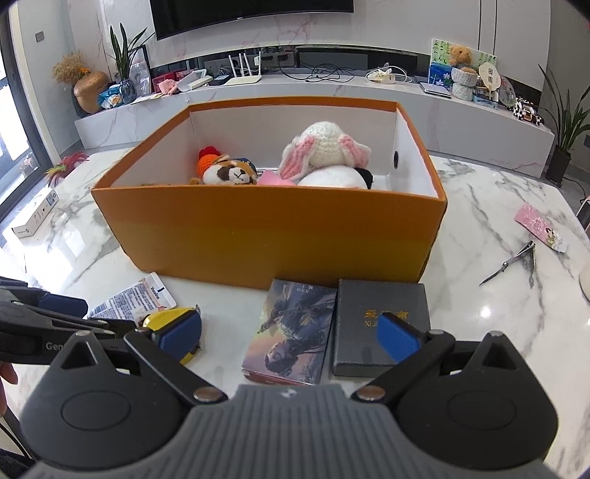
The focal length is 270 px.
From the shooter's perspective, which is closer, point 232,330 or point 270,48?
point 232,330

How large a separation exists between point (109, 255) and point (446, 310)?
1.301 ft

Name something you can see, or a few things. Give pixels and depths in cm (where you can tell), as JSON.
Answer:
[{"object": "brown-and-white animal", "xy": [231, 172], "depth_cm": 30.6}, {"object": "picture card box", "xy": [291, 328], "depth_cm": 20.5}, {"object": "pink packet", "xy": [540, 226]}, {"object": "orange box", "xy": [272, 239], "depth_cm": 20.5}, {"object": "black box", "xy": [359, 344], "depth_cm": 18.1}, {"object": "yellow tape measure", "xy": [166, 319]}]

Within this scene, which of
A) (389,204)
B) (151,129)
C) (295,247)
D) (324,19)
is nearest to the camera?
(389,204)

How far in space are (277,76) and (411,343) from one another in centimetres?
156.7

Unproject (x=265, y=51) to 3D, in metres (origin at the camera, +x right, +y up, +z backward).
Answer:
(-0.146, 1.131, -1.288)

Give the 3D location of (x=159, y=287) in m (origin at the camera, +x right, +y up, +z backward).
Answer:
(-0.136, -0.041, -0.262)

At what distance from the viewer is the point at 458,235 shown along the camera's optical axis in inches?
11.44

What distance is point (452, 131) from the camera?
114.7 cm

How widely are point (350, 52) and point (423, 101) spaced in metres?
0.529

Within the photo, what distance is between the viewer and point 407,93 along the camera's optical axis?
1.091 metres

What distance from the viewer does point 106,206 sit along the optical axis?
8.45 inches

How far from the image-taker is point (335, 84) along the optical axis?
1169mm

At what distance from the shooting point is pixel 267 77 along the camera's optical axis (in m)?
1.325

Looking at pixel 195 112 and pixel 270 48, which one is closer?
pixel 195 112

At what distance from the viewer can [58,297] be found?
0.166 metres

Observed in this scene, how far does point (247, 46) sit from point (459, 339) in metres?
1.731

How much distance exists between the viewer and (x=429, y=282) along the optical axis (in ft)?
0.819
